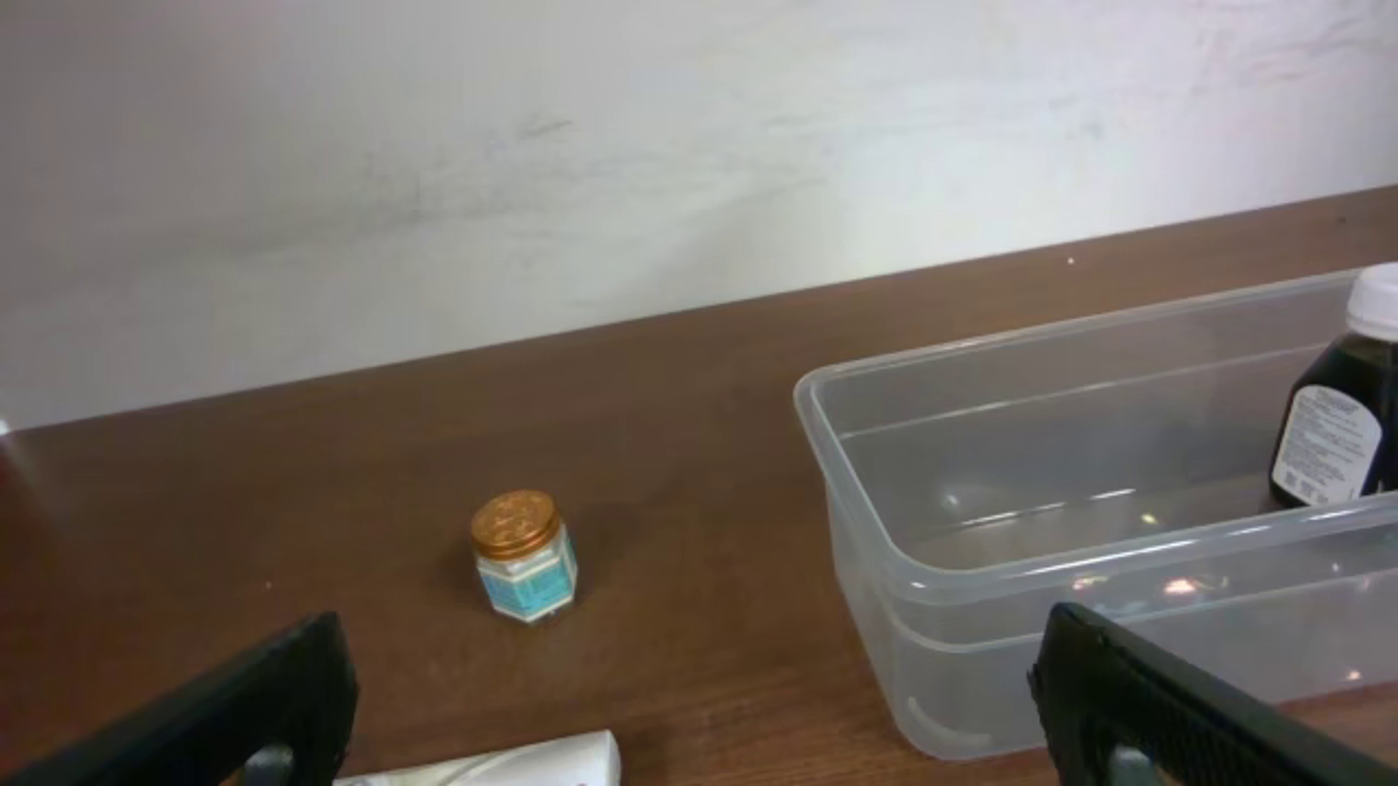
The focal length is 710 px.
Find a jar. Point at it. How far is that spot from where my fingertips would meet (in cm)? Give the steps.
Where the fingertips would meet: at (694, 645), depth ~ 9.5 cm
Jar: at (527, 564), depth ~ 31.5 cm
Forward = object depth - fingertip depth = 31.5 - 9.5 = 22.0 cm
Right of the fingertips ~ -7.6 cm
Down from the fingertips ~ 4.2 cm
Total distance = sqrt(forward**2 + right**2 + down**2) = sqrt(22.0**2 + (-7.6)**2 + 4.2**2) = 23.7 cm
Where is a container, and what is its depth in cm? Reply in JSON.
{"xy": [1045, 455], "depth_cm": 33.3}
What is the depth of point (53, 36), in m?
0.479
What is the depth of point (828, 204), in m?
0.596
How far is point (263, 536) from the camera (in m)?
0.422
